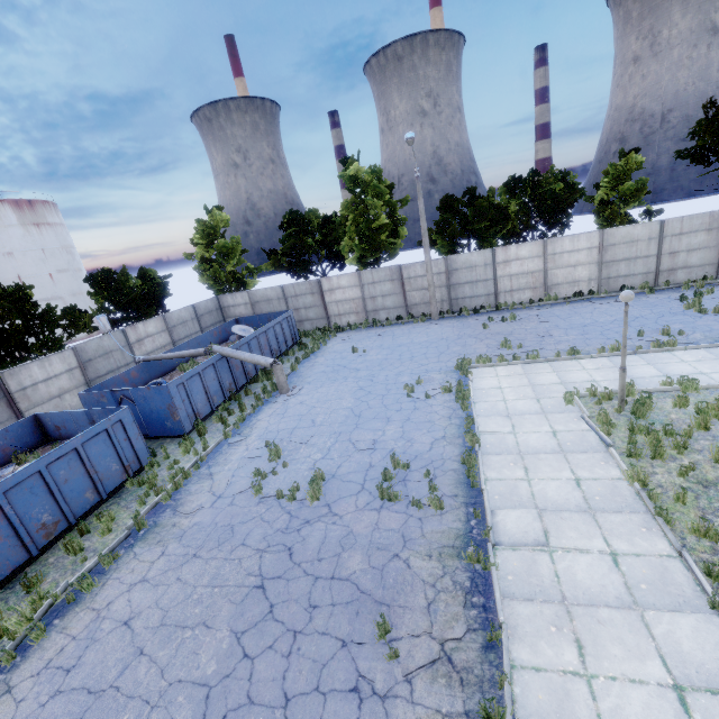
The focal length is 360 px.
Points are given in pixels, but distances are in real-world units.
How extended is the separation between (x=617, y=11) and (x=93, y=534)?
4814 inches

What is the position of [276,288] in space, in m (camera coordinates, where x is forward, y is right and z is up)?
(26.22, -6.02, 5.20)

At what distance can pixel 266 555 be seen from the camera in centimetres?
783

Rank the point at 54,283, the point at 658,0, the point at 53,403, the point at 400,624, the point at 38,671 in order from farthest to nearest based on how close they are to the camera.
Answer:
the point at 658,0 > the point at 54,283 > the point at 53,403 > the point at 38,671 > the point at 400,624

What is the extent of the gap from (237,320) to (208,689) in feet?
71.4

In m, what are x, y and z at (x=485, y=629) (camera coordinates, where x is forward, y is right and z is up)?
(5.63, 1.98, -4.23)

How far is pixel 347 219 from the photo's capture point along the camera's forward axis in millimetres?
25484

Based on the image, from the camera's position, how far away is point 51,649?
6711mm

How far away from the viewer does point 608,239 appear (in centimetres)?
2055

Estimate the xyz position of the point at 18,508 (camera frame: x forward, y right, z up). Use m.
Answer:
(8.72, -8.27, -3.61)

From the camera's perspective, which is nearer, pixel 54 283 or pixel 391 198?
pixel 391 198

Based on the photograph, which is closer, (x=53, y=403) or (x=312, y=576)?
(x=312, y=576)

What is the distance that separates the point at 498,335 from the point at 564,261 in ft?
25.4

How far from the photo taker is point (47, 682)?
6.16m

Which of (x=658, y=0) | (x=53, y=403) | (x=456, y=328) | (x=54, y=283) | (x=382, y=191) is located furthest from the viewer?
(x=658, y=0)

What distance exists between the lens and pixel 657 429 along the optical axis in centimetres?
926

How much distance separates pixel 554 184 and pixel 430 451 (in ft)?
73.5

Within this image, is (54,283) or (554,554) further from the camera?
(54,283)

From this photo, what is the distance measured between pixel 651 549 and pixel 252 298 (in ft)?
84.5

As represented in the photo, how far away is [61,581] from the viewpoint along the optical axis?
27.1 ft

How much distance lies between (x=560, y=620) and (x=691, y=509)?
3749 mm

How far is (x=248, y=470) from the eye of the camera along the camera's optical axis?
11086mm

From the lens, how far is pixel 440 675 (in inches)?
204
